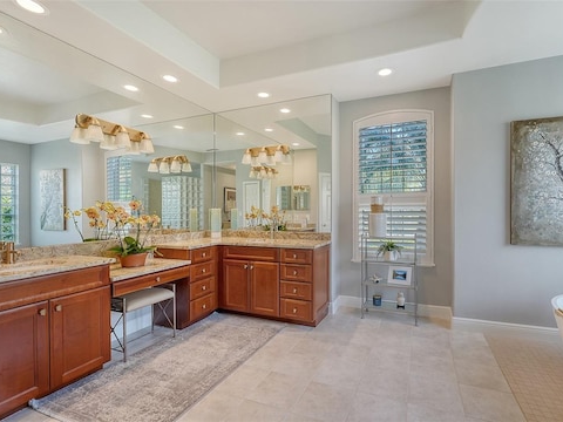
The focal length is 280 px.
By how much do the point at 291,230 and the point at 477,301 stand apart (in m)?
2.33

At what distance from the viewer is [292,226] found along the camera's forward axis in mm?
3818

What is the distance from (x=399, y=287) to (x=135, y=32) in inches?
142

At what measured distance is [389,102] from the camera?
337cm

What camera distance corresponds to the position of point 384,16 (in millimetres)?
2386

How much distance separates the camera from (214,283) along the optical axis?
353 cm

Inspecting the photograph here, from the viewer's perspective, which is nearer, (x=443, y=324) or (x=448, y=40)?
(x=448, y=40)

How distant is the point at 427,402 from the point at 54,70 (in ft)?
12.9

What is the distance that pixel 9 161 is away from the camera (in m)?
2.45

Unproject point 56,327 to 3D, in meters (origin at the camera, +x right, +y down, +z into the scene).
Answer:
(-1.52, 0.80, 2.12)

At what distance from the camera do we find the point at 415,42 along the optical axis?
233 centimetres

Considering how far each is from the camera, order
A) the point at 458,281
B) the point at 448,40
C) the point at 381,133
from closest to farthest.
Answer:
the point at 448,40, the point at 458,281, the point at 381,133

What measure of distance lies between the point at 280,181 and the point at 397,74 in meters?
1.92

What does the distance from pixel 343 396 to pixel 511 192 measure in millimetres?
2480

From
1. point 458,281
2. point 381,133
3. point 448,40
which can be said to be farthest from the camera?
point 381,133

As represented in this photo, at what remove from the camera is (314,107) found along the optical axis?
354 centimetres

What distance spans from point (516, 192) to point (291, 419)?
2822 millimetres

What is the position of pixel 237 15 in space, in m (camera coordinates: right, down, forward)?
(-0.36, -1.70, 2.48)

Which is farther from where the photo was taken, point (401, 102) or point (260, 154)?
point (260, 154)

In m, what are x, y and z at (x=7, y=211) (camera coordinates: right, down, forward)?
(-2.09, 0.01, 2.43)

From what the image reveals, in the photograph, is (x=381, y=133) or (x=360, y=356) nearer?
(x=360, y=356)

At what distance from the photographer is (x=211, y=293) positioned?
11.4ft

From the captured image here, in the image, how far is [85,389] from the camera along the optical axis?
2207 millimetres
